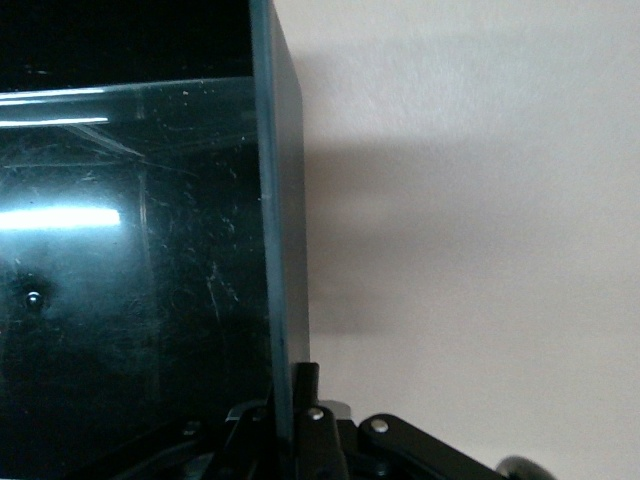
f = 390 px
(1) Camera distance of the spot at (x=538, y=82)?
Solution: I'd estimate 20.7 cm.
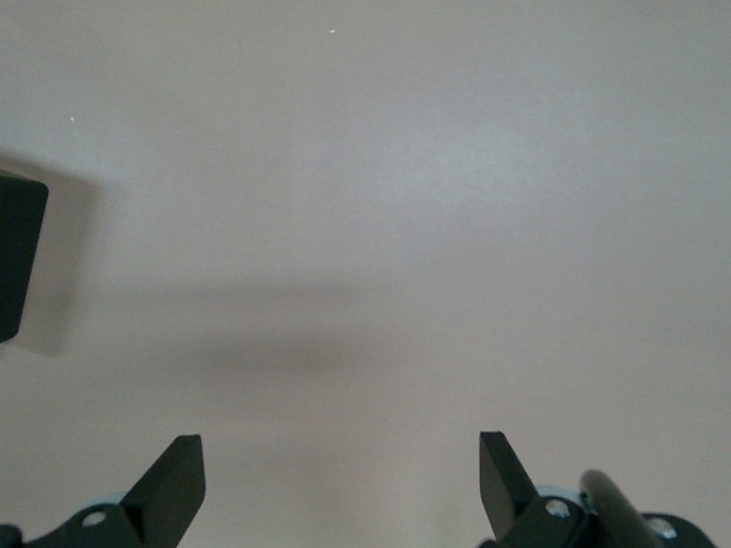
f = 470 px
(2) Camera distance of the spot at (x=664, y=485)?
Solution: I'd estimate 66.1 cm.
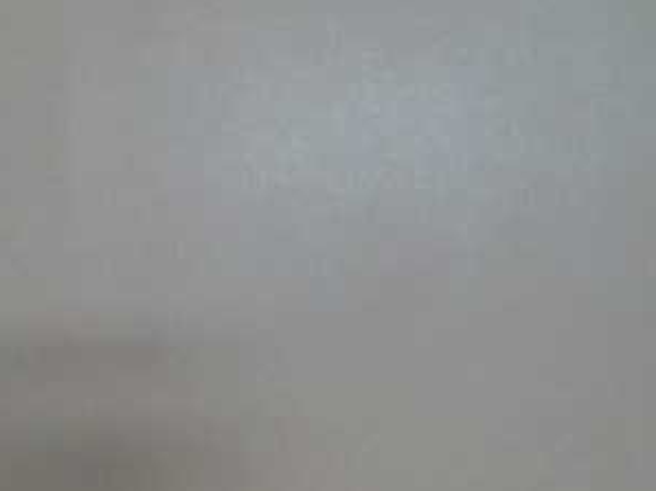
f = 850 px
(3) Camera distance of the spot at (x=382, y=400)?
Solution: I'd estimate 64.8 cm.
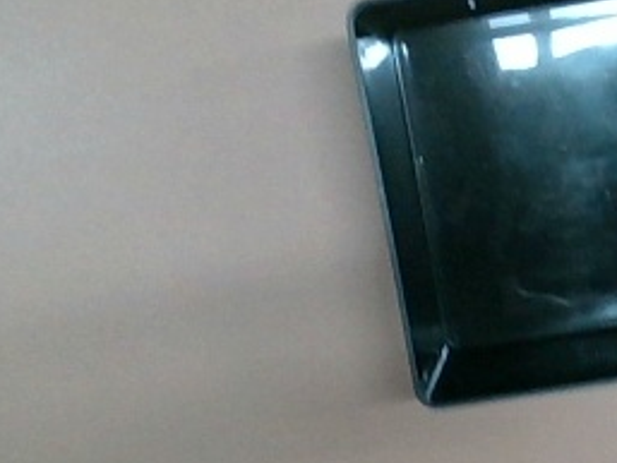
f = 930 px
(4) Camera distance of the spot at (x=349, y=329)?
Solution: I'd estimate 66.8 cm.
